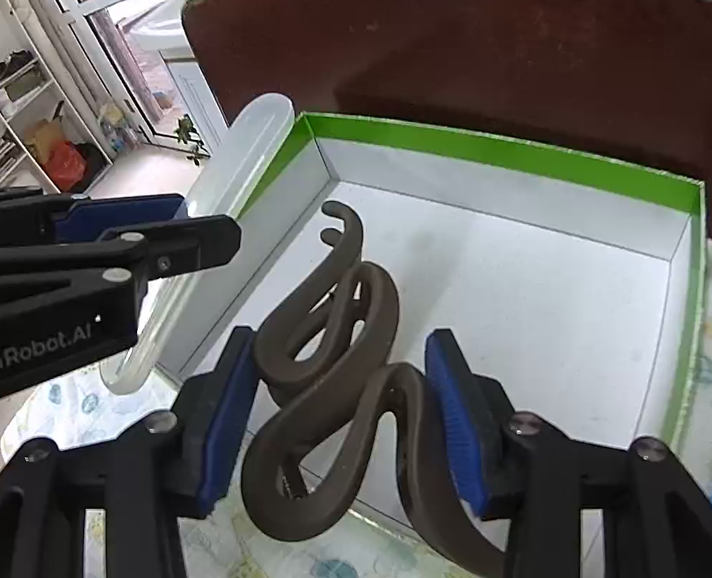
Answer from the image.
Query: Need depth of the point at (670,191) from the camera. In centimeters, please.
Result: About 18.7 cm.
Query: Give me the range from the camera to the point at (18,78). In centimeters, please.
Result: About 140.7 cm.
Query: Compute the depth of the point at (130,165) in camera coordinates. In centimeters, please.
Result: About 193.5 cm.
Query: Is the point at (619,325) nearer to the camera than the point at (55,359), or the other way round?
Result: The point at (55,359).
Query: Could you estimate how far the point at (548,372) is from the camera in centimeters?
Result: About 21.9 cm.
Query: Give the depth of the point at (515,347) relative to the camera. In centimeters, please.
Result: About 23.3 cm.
